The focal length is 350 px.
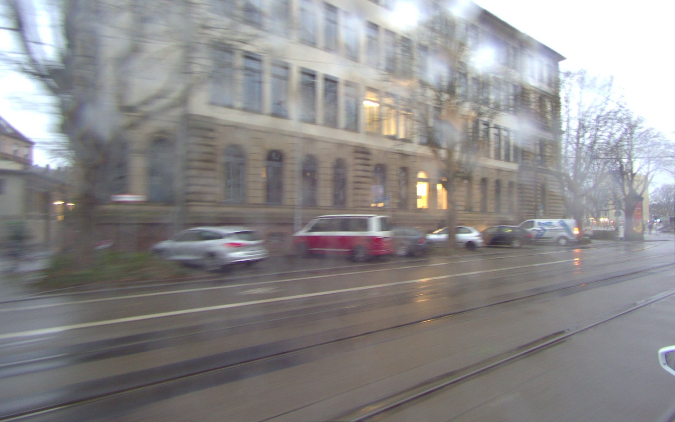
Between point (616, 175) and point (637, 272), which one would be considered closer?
point (637, 272)

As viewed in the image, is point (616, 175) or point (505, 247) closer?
point (505, 247)

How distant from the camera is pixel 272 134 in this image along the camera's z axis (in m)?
19.0

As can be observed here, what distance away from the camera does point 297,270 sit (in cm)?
1109

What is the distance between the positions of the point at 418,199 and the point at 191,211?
16466 mm

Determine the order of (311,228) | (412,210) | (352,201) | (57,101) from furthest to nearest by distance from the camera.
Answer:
1. (412,210)
2. (352,201)
3. (311,228)
4. (57,101)

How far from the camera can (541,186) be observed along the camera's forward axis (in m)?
36.9

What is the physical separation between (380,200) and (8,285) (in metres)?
16.3

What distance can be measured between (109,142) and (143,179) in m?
6.75

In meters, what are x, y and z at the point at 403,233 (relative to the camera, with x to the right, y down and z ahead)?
(3.08, 0.92, 16.76)

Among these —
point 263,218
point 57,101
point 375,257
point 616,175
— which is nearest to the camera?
point 57,101

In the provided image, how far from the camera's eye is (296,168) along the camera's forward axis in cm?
1936

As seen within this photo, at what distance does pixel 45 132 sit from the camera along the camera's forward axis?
991cm

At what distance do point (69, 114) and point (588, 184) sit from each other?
110 feet

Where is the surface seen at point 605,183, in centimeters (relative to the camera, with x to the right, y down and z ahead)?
(2776, -305, 3619)

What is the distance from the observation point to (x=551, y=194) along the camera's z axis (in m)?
37.3

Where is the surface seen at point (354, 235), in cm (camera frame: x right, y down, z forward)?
(63, 89, 1488)

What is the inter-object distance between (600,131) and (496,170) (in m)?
8.52

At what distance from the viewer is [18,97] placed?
9404 millimetres

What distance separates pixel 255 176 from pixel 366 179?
7.55 metres

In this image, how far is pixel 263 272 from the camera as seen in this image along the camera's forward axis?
37.1 ft

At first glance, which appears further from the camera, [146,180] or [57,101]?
[146,180]

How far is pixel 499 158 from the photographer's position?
3226 centimetres
